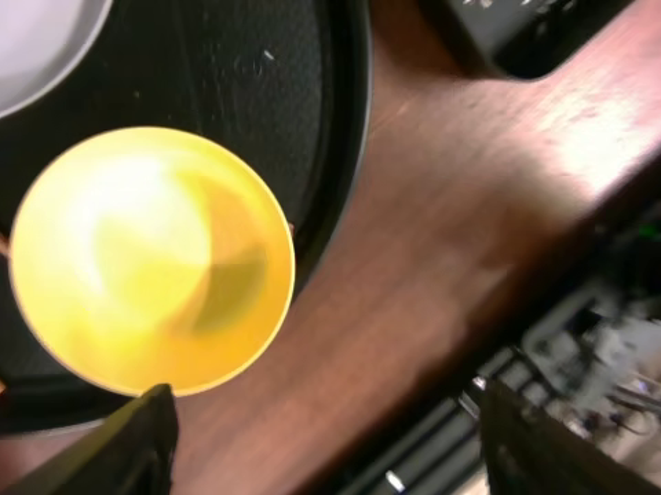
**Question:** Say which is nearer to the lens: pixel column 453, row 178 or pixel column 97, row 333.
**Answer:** pixel column 97, row 333

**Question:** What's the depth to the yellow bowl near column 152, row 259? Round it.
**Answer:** Depth: 24 cm.

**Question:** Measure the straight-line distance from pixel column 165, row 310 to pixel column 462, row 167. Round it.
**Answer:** It's about 19 cm.

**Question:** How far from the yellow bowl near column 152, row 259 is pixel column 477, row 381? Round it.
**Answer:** 21 cm or so.

